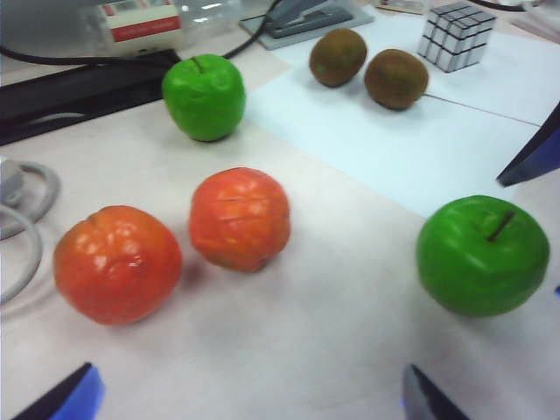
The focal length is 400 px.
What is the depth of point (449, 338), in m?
0.279
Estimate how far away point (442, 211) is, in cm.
27.5
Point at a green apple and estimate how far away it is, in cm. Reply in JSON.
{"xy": [481, 248], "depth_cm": 24.9}
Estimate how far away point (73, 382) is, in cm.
8.5
